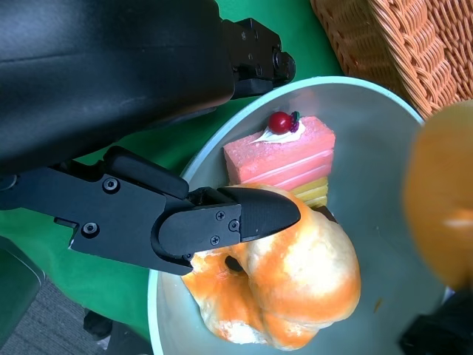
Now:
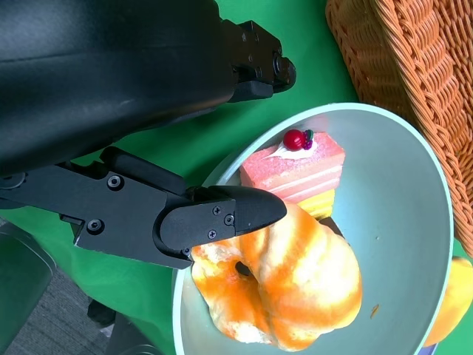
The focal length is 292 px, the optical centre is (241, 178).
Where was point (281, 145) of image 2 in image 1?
[266, 129]
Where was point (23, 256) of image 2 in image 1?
[7, 266]
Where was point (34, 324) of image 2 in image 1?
[31, 341]
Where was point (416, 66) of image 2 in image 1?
[405, 41]
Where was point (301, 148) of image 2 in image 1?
[288, 131]
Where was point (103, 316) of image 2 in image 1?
[100, 327]
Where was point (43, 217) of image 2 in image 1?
[18, 217]
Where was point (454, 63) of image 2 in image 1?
[445, 46]
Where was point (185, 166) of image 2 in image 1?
[170, 159]
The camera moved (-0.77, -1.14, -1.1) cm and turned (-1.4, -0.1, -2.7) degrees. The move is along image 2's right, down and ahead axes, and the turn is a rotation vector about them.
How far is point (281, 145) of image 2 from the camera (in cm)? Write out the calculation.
In image 1: (266, 129)
Lens distortion: small
Corrected for the turn = (266, 129) rotated by (1.4, 0.1, 2.7) degrees = (269, 123)
Disparity in y = 123 - 145 = -22 px
Pixels from centre = 123 - 178 = -55 px
Depth = (focal length * move down - pixels from centre * move ahead) / disparity = (292 * (-1.14) - (-55) * (-1.1)) / (-22) = (-332.88 - 60.5) / (-22) = -393.38 / (-22) = 17.9 cm
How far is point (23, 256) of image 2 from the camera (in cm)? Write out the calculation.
In image 1: (7, 266)
Lens distortion: small
Corrected for the turn = (7, 266) rotated by (1.4, 0.1, 2.7) degrees = (6, 247)
Disparity in x = 6 - 23 = -17 px
Pixels from centre = 6 - 241 = -235 px
Depth = (focal length * move right - pixels from centre * move ahead) / disparity = (292 * (-0.77) - (-235) * (-1.1)) / (-17) = (-224.84 - 258.5) / (-17) = -483.34 / (-17) = 28.4 cm
